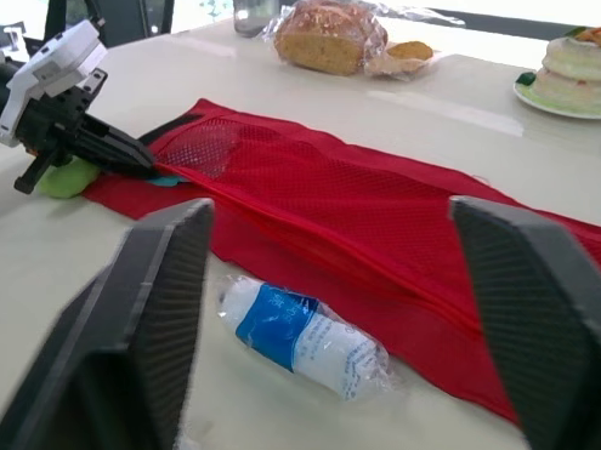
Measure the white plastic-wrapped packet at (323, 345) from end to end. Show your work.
Physical span ≈ 9.9 cm
Endpoints: (222, 292), (390, 381)
Span in pixels = sqrt((390 - 222)^2 + (381 - 292)^2) = 190 px
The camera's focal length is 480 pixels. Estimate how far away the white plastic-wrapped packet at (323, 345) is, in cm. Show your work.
Depth = focal length * physical span / span in pixels = 480 * 9.9 / 190 = 25.0 cm
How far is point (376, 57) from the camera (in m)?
0.61
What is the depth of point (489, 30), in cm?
87.0
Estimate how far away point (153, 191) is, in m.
0.39
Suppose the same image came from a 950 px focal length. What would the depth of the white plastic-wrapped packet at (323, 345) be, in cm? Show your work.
Depth = focal length * physical span / span in pixels = 950 * 9.9 / 190 = 49.5 cm
